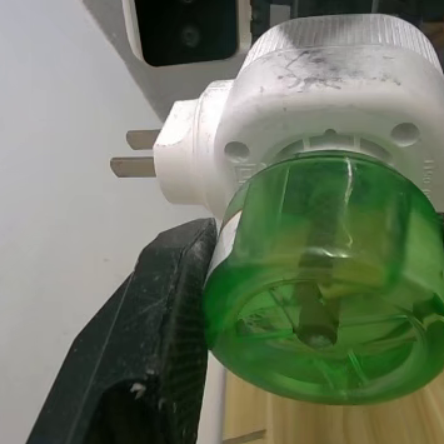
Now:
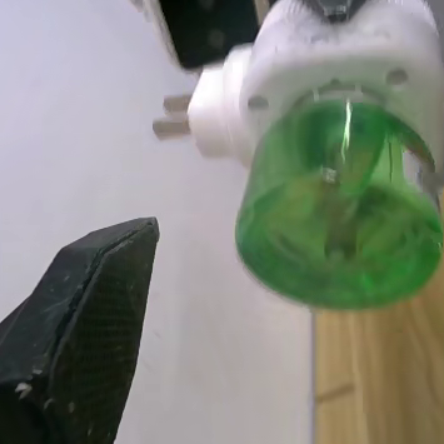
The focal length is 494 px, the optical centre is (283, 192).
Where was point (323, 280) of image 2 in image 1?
moved
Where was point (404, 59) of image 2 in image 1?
moved
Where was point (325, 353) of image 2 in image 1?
[235, 388]
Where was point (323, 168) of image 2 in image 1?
moved
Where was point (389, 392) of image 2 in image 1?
[302, 438]
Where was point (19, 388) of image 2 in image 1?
on the gripper
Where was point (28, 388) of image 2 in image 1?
on the gripper
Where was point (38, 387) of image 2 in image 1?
on the gripper
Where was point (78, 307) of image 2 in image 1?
on the gripper
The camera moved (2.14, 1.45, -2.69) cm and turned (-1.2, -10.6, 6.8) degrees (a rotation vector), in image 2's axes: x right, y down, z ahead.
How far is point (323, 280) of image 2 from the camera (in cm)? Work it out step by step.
In image 1: it moved, so can't triangulate
Depth by eye ≈ 10.5 cm
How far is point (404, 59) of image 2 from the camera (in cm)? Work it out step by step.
In image 1: it moved, so can't triangulate
Depth by eye ≈ 11.3 cm
